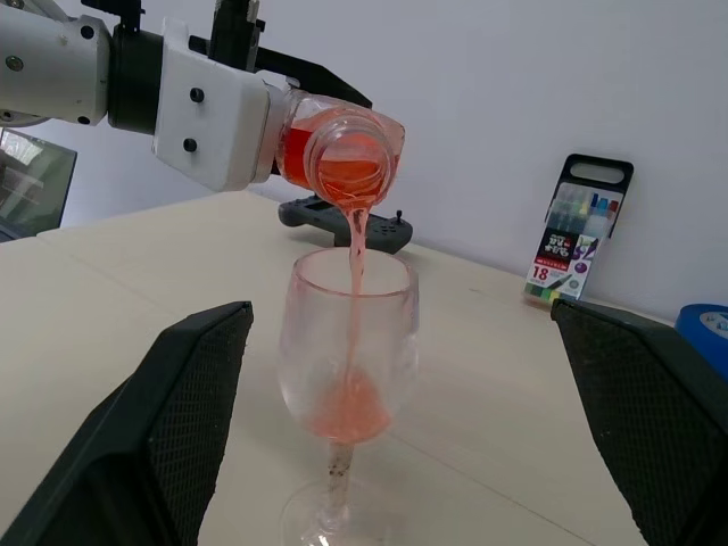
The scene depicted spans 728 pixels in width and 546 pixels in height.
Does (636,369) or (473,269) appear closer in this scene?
(636,369)

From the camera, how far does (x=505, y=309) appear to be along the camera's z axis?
0.553 metres

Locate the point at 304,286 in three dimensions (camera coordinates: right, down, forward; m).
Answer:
(-0.024, 0.006, 0.201)

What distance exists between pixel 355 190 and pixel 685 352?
6.14 inches

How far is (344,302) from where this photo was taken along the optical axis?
19.6 centimetres

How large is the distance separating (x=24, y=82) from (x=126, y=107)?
4.0 centimetres

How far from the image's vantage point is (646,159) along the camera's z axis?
0.537 metres

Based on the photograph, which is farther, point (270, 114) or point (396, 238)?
point (396, 238)

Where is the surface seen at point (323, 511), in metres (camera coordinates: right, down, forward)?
(-0.022, 0.149, 0.279)

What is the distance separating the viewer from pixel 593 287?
0.605m

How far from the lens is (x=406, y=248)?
705mm

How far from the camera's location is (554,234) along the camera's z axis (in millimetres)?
556

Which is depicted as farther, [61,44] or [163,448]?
[61,44]

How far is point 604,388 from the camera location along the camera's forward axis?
3.27 inches

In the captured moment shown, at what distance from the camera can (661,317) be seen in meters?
0.567

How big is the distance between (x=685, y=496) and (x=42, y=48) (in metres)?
0.258

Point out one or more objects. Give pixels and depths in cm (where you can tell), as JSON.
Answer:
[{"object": "orange drink", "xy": [355, 246], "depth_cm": 22.3}, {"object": "wine glass", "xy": [346, 365]}, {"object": "black controller", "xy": [341, 222]}, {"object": "bottle", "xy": [341, 155], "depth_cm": 20.1}]

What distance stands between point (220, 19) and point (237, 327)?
0.152 m
